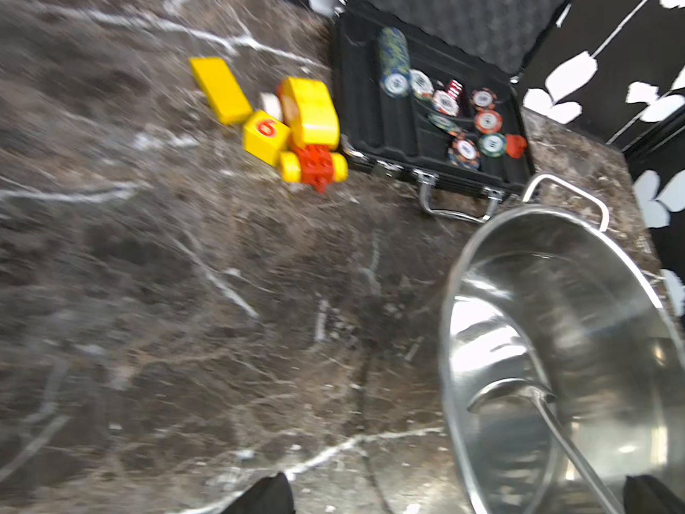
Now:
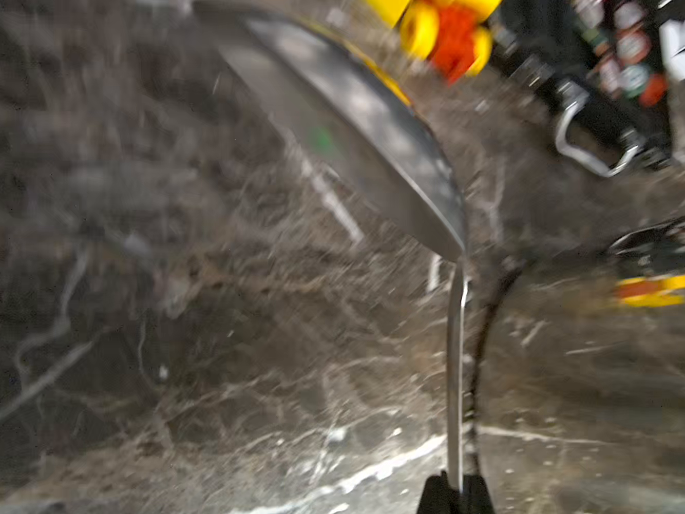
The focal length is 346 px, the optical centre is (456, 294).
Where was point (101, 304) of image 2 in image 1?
[73, 390]
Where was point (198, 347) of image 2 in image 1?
[138, 407]
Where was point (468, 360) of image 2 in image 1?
[355, 386]
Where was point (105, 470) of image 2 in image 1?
[79, 492]
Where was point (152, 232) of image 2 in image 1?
[103, 340]
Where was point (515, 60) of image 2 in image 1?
[371, 164]
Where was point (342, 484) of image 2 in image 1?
hidden
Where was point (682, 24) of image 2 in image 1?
[543, 88]
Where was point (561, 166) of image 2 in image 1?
[436, 223]
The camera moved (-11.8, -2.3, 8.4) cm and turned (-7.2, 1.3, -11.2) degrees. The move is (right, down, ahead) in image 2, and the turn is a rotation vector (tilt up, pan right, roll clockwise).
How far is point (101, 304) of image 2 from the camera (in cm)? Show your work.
In image 1: (73, 390)
Lens distortion: small
Corrected for the turn = (73, 390) rotated by (7.2, -1.3, 11.2) degrees = (53, 270)
Parallax in x = 53 - 101 = -48 px
Pixels from centre = 53 - 456 = -403 px
Depth = (focal length * move right - pixels from centre * move ahead) / parallax = (346 * (-11.8) - (-403) * 8.4) / (-48) = (-4082.8 - (-3385.2)) / (-48) = -697.6 / (-48) = 14.5 cm
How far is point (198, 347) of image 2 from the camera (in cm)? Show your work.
In image 1: (138, 407)
Lens distortion: small
Corrected for the turn = (138, 407) rotated by (7.2, -1.3, 11.2) degrees = (119, 299)
Parallax in x = 119 - 198 = -79 px
Pixels from centre = 119 - 456 = -337 px
Depth = (focal length * move right - pixels from centre * move ahead) / parallax = (346 * (-11.8) - (-337) * 8.4) / (-79) = (-4082.8 - (-2830.8)) / (-79) = -1252 / (-79) = 15.8 cm
